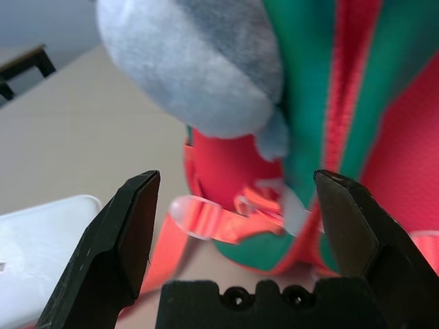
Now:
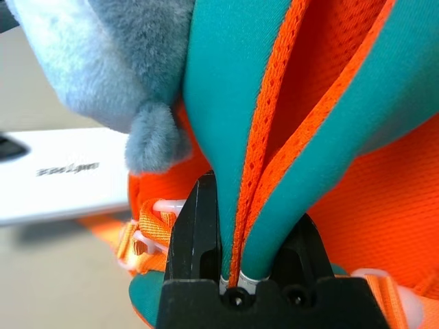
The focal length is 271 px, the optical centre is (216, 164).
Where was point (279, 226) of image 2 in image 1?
moved
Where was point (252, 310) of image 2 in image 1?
on the gripper
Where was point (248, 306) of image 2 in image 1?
on the gripper
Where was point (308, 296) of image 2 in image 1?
on the gripper
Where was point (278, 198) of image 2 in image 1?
moved
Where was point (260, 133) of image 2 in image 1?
moved
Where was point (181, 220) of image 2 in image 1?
on the gripper
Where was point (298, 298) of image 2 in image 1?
on the gripper
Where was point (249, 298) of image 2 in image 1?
on the gripper
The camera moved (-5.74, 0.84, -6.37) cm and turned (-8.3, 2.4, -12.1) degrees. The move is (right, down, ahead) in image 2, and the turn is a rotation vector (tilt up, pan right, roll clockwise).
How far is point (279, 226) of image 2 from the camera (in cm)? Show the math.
In image 1: it moved, so can't triangulate
Depth by eye ≈ 7.4 cm
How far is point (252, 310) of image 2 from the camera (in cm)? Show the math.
In image 1: it moves with the camera, so can't triangulate
Depth by eye ≈ 6.1 cm
